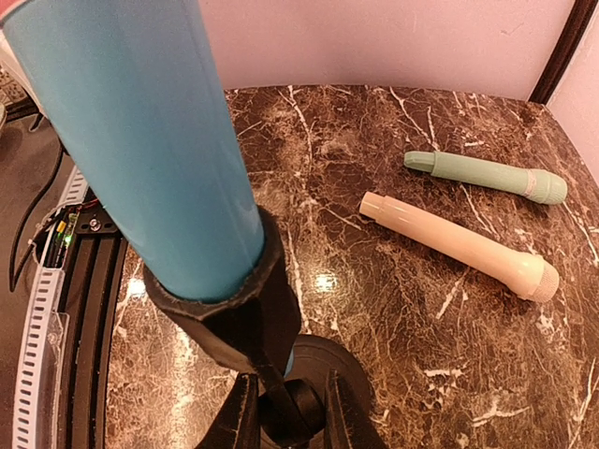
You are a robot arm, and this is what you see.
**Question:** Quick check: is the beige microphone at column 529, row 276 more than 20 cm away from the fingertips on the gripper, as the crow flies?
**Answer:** Yes

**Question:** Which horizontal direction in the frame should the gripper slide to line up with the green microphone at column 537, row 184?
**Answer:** Right

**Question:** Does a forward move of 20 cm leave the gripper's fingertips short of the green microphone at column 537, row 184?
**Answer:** Yes

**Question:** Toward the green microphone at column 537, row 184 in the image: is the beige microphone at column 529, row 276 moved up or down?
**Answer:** Up

